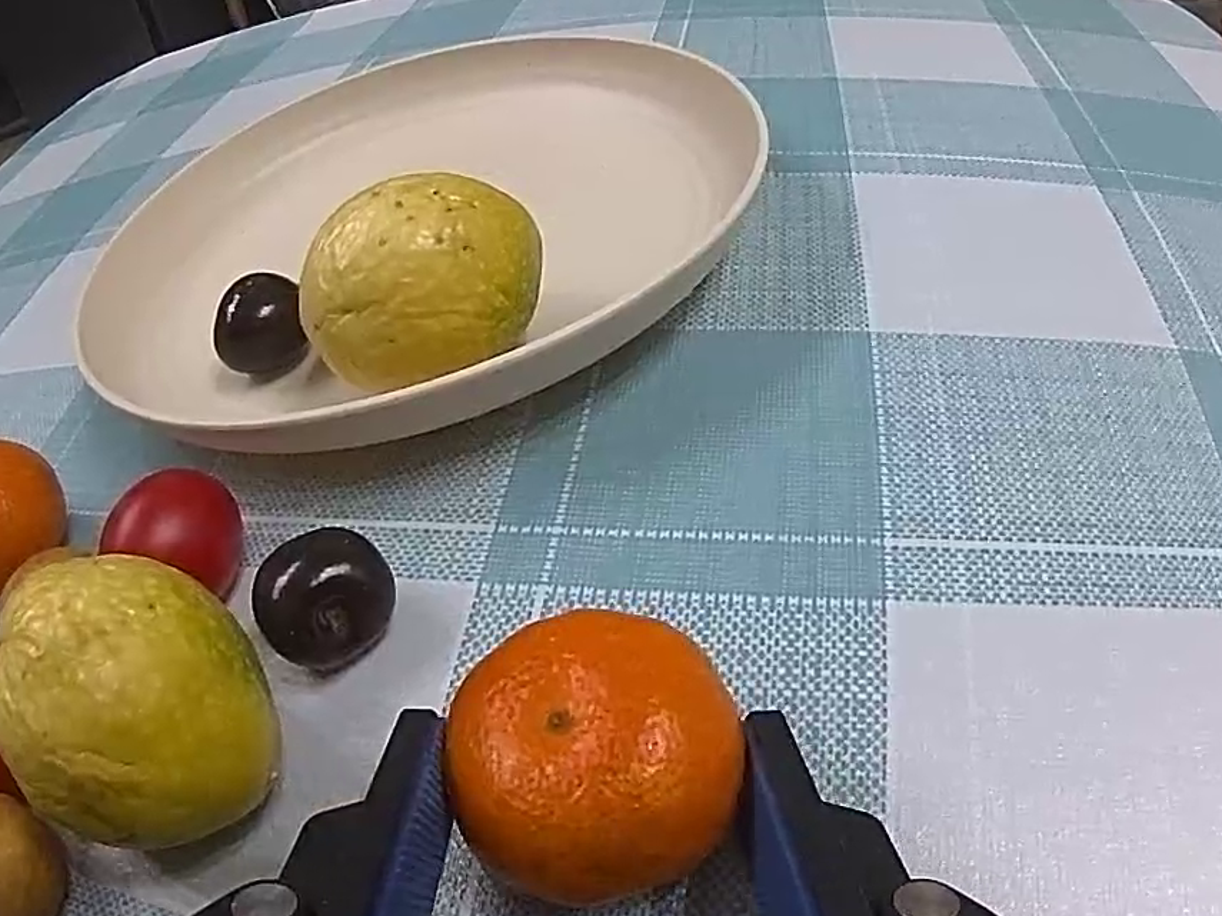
**To tow the dark plum toward the nearer side edge of the picture, do you pull it right?**
no

**If a grasp were aimed at the exact centre of this view, on which side of the dark plum would the gripper close, right or left?**
right

**If the camera had to face the yellow guava squarely, which way would it rotate, right or left?**
left

